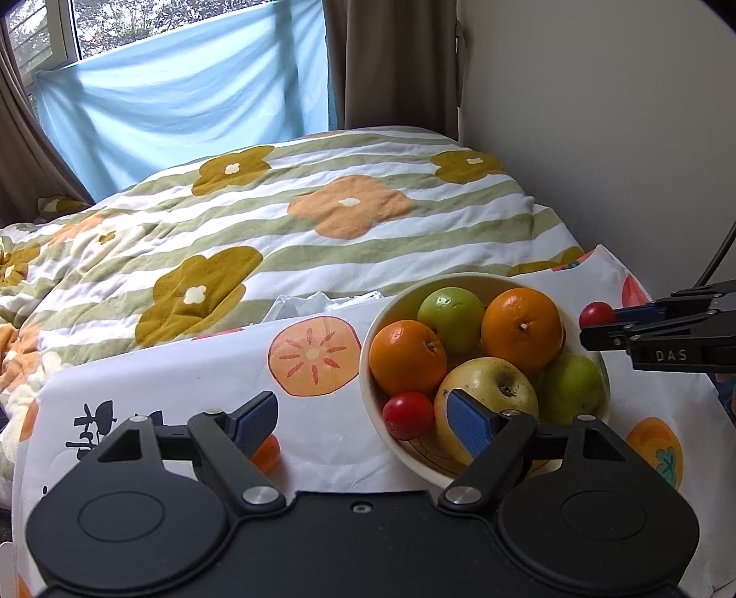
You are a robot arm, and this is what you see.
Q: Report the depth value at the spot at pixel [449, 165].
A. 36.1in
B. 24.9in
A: A
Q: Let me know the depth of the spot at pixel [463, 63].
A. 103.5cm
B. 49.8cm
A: A
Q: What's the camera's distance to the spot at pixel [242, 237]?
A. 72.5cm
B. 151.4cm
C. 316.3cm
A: A
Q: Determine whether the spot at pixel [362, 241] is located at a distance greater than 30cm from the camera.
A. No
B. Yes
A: B
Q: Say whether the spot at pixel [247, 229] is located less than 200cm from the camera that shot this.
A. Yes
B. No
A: A
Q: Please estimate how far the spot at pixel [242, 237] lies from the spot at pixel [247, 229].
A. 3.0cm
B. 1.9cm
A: A
